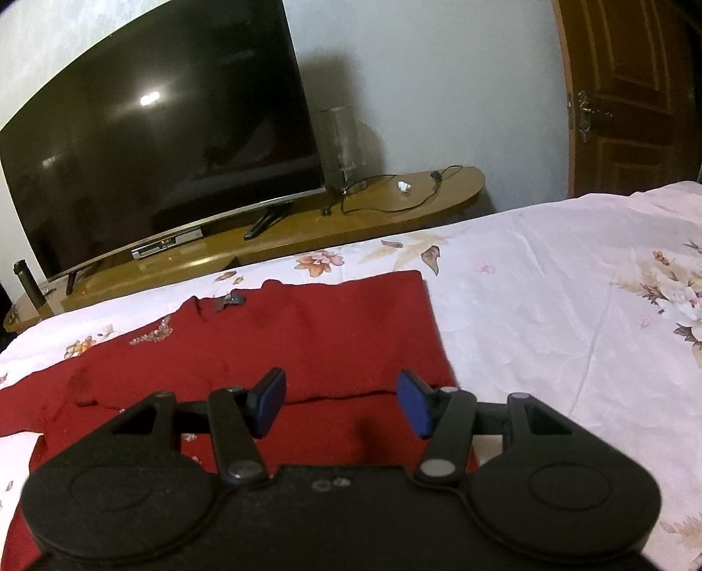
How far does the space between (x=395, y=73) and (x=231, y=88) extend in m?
0.552

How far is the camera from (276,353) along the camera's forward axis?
30.0 centimetres

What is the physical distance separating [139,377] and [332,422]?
0.756 feet

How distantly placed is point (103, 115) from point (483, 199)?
135.0 cm

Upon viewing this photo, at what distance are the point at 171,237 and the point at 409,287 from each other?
855mm

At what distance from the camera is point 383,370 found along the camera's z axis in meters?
0.255

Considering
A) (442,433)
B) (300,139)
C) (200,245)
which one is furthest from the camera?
(200,245)

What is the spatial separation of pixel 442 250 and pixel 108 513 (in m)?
0.419

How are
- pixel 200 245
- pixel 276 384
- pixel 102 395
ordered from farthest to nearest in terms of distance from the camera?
pixel 200 245
pixel 102 395
pixel 276 384

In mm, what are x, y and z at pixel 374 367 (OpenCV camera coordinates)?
(27, 54, 259)

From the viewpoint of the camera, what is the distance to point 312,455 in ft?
0.671

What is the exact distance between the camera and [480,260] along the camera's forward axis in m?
0.370

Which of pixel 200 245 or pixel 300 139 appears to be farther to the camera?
pixel 200 245

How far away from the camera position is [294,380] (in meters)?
0.265

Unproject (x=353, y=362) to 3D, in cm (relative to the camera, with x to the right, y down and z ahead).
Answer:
(1.1, 5.2, 26.9)

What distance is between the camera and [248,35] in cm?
60.5

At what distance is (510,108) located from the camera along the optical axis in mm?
943

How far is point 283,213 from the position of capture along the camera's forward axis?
3.000ft

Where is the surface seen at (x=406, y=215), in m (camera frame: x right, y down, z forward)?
(0.159, -0.207, 0.768)

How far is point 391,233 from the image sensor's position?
75.1 centimetres

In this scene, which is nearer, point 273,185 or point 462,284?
point 462,284

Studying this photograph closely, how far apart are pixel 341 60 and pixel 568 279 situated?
38.75 inches

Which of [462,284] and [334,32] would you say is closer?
[462,284]
